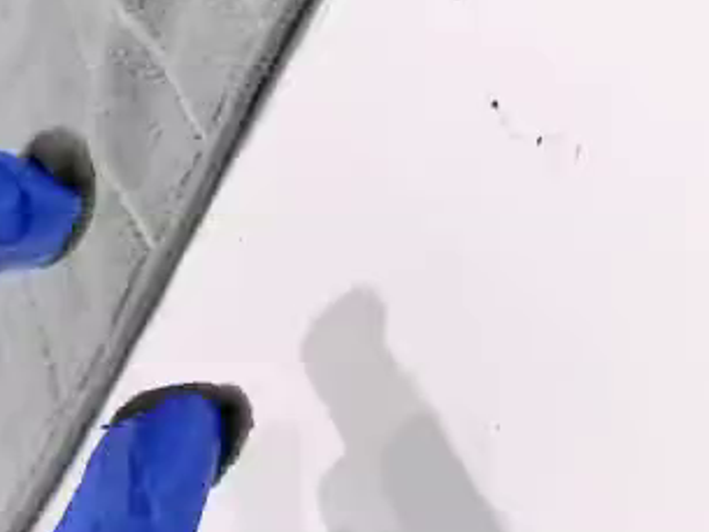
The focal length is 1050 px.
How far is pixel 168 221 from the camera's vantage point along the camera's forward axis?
19.4cm

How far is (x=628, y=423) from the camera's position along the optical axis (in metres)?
0.113

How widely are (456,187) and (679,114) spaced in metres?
0.033

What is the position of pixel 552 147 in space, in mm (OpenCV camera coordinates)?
(24, -14, 129)

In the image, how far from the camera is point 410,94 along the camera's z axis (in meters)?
0.152

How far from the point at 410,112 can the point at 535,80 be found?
0.023 meters

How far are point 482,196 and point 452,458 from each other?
3.4 centimetres

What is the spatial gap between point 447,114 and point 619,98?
0.093ft

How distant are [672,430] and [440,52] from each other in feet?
0.211

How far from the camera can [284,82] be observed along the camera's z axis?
0.178 meters

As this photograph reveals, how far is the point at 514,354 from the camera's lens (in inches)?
5.02

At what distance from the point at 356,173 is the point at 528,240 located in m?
0.037

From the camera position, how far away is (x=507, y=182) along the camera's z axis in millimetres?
134

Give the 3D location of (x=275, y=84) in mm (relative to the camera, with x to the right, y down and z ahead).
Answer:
(-14, -31, 180)

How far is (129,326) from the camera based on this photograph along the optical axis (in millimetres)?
201

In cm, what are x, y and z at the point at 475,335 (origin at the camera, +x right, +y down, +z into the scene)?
(1.5, 0.9, 13.3)

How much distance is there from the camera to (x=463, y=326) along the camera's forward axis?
13.5cm

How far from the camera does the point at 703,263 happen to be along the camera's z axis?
111 mm
